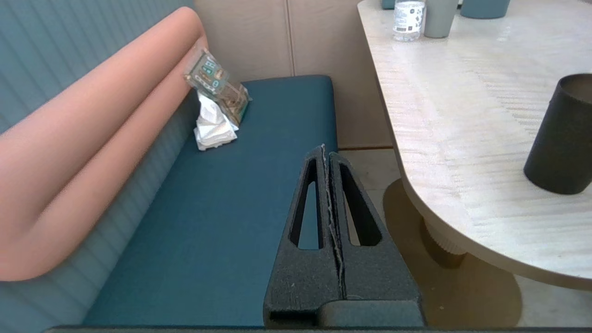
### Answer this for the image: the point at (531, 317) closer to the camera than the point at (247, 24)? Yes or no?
yes

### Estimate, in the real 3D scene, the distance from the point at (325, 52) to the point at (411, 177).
around 1.20m

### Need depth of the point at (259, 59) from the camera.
around 1.48m

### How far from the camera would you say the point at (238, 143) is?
around 1.06m

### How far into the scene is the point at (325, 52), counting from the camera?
around 1.44m

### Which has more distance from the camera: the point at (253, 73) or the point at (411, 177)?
the point at (253, 73)

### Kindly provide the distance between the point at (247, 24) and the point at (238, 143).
around 0.65m

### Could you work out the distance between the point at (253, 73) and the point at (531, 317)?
around 1.48m

